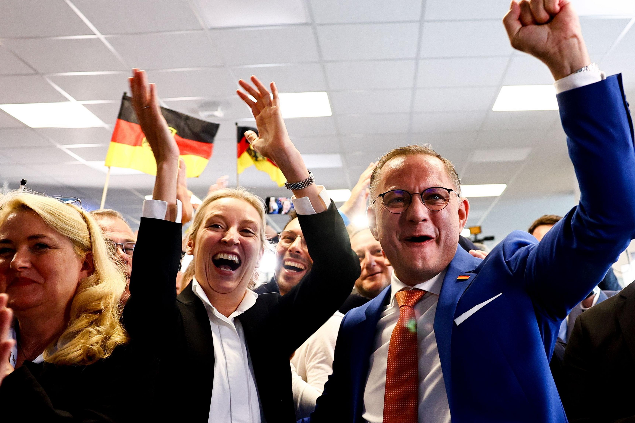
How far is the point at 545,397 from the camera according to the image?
3.67 ft

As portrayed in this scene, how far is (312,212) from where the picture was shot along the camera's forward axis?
1.56m

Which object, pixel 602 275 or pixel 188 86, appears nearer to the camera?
pixel 602 275

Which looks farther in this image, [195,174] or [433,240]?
[195,174]

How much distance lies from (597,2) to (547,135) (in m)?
2.92

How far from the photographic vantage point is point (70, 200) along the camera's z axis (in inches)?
72.1

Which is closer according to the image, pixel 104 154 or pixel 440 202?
pixel 440 202

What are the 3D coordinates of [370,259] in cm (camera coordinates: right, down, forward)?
(29, 26, 286)

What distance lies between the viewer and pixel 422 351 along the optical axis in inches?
51.4

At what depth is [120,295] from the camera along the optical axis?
1.68 metres

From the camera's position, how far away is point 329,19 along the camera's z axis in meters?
3.82

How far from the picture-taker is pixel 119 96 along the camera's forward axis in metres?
5.20

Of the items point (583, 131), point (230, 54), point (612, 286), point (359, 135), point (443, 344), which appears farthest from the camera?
point (359, 135)

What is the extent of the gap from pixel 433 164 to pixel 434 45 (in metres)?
3.07

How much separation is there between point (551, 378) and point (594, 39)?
3.84 m

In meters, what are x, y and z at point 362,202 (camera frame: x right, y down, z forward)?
(0.27, -0.06, 3.11)

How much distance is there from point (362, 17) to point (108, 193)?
6505 millimetres

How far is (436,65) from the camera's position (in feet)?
14.9

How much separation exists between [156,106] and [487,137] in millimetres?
5525

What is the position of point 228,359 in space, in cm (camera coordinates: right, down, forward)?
(-25, 42, 149)

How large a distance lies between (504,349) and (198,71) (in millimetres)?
4106

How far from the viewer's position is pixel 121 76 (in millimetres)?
4785

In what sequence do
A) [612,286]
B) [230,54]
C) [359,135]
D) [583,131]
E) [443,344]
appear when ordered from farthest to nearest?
[359,135], [230,54], [612,286], [443,344], [583,131]
